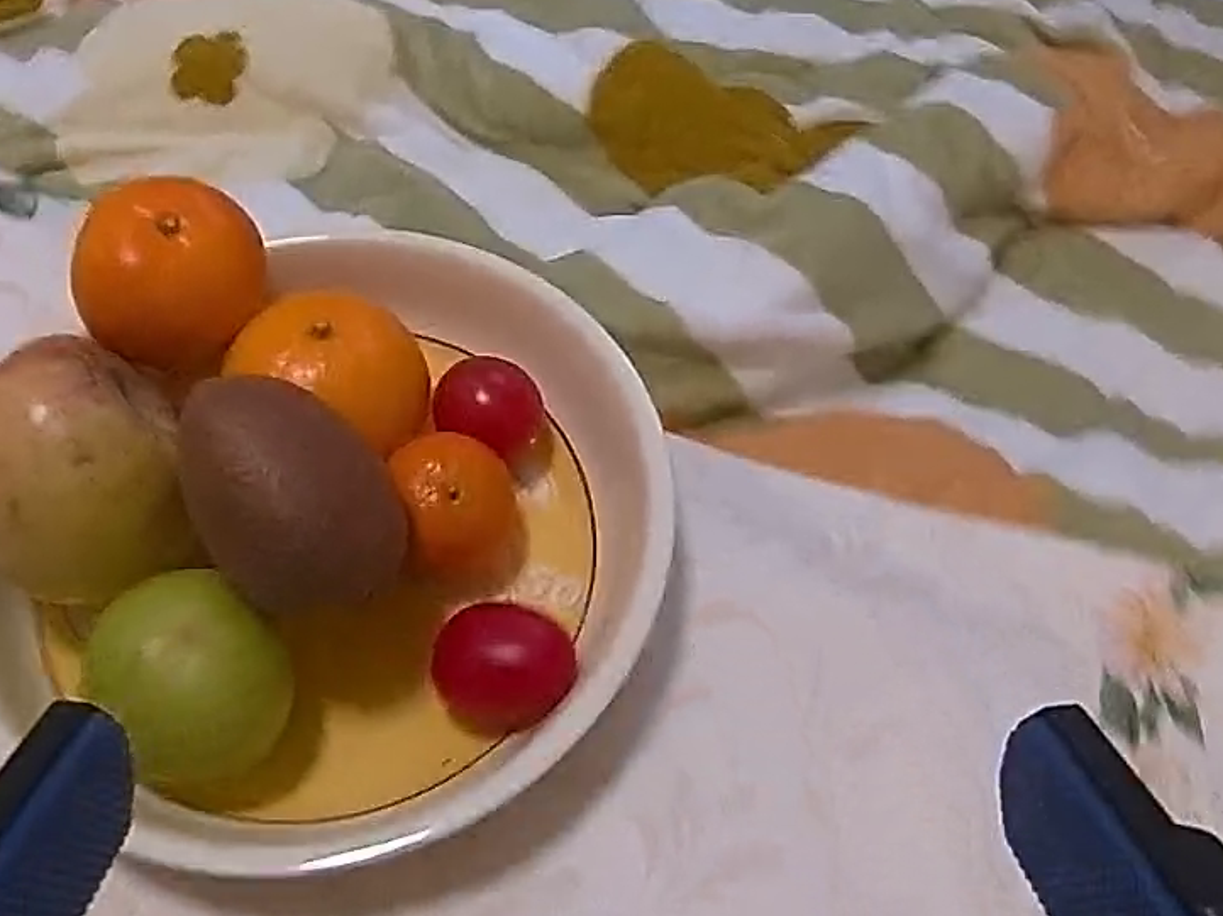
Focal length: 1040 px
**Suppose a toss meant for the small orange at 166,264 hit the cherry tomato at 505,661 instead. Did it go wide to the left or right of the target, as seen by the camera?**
right

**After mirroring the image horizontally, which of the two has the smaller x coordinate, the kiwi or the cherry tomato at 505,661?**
the cherry tomato

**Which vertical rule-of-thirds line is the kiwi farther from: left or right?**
right

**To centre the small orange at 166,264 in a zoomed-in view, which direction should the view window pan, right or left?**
left

